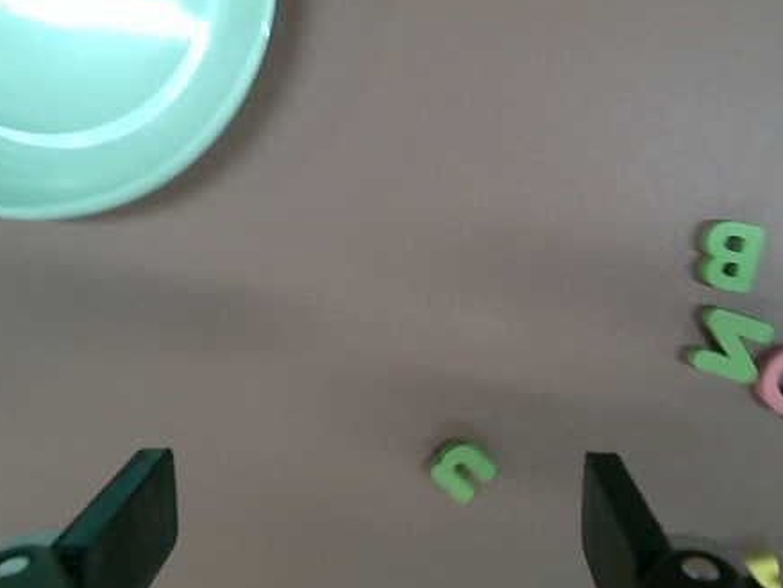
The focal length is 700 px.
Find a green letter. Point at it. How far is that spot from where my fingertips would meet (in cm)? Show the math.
Where the fingertips would meet: pixel (378, 491), depth ≈ 16.4 cm
Green letter: pixel (732, 243), depth ≈ 31.9 cm
Ahead = object depth - fingertip depth = 31.9 - 16.4 = 15.5 cm
Right of the fingertips ≈ 15.4 cm
Down from the fingertips ≈ -5.5 cm
Total distance = √(ahead² + right² + down²) = √(15.5² + 15.4² + (-5.5)²) = 22.5 cm
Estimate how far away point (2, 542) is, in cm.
32.0
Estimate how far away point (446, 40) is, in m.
0.301
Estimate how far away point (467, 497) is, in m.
0.323
